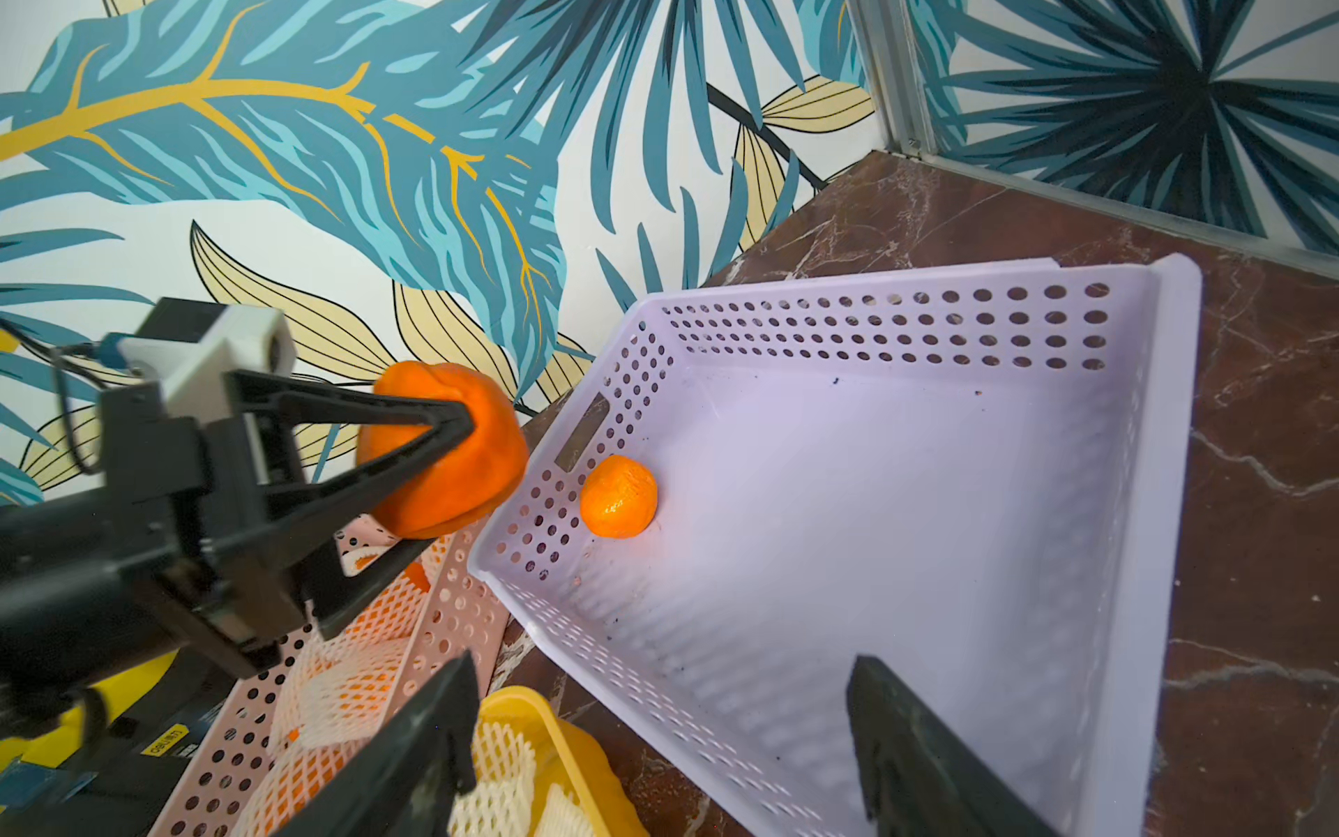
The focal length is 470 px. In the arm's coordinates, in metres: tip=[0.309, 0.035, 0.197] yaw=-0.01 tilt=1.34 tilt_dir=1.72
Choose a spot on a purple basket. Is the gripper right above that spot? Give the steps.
Purple basket: pixel (869, 319)
Going straight down, the gripper lands at: (893, 829)
Offset right in the picture ≈ 0.079 m (as if seen from straight overhead; perspective puts the point's pixel left of the landing spot)
Offset up in the picture ≈ 0.224 m
Picture right, in the arm's axes = (cos(yaw), sin(yaw)) = (cos(-0.01), sin(-0.01)) = (1.000, -0.010)
Picture up, in the arm's axes = (-sin(yaw), cos(yaw)) = (0.010, 1.000)
Move = offset right × picture right + offset up × picture up = 0.079 × (1.000, -0.010) + 0.224 × (0.010, 1.000) = (0.081, 0.223) m
New position = tip + move = (0.309, 0.035) + (0.081, 0.223) = (0.390, 0.258) m
Distance to move = √(0.081² + 0.223²) = 0.237 m
Lined up (within 0.02 m)? 0.237 ≥ 0.02, so no
